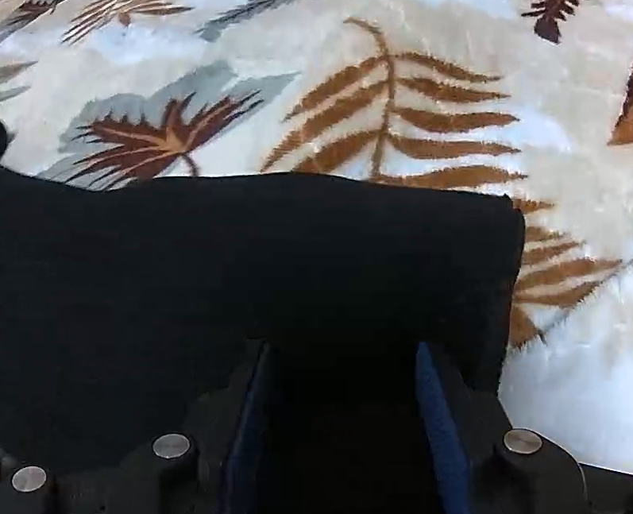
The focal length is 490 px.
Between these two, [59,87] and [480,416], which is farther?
[59,87]

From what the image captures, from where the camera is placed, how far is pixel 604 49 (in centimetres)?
20.6

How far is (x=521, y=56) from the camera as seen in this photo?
0.214 meters

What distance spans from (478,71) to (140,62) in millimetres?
221

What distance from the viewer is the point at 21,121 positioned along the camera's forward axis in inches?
11.67

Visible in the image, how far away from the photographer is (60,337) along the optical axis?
0.503 ft

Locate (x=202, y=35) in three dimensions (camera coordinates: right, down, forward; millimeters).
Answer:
(-79, -148, 301)

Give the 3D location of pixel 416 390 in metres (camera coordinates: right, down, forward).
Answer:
(0.024, 0.033, 0.116)

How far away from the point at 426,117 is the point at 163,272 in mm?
122

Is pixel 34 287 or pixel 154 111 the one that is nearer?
pixel 34 287

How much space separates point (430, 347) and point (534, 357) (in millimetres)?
37

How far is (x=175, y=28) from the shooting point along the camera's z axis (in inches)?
12.51

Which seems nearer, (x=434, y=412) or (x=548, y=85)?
(x=434, y=412)

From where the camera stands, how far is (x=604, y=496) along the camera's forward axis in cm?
6.6

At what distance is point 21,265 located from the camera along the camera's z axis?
0.171m

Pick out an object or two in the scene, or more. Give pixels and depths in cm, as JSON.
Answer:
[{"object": "blanket", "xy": [607, 236], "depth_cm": 14.6}]

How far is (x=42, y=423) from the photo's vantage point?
5.66 inches
